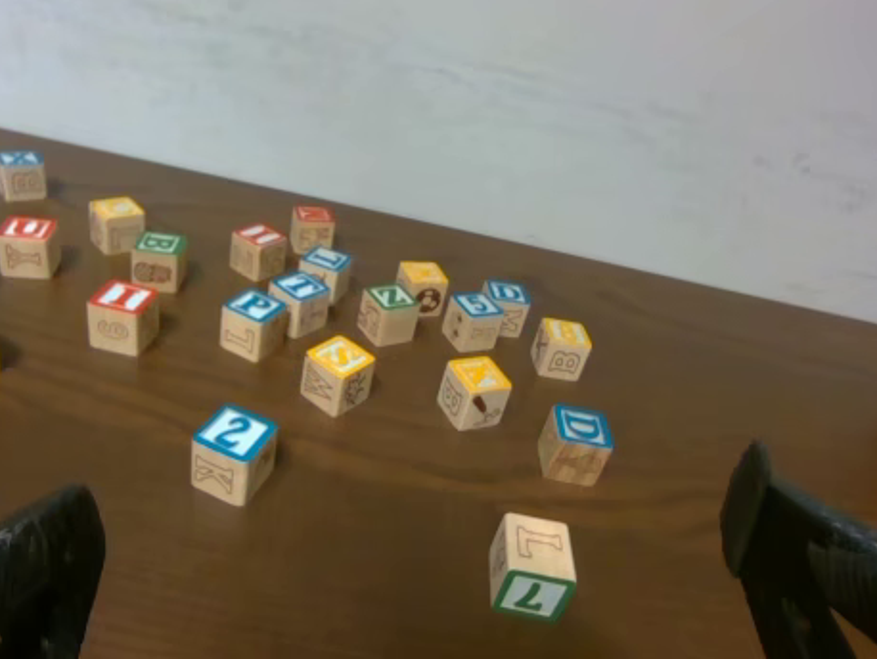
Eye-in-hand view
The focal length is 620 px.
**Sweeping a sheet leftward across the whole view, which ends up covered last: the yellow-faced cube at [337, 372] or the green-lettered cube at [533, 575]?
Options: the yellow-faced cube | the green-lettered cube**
the yellow-faced cube

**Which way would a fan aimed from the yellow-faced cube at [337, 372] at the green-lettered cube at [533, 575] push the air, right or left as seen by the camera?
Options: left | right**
right

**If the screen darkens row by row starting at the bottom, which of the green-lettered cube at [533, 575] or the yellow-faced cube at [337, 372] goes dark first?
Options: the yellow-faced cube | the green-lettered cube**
the green-lettered cube

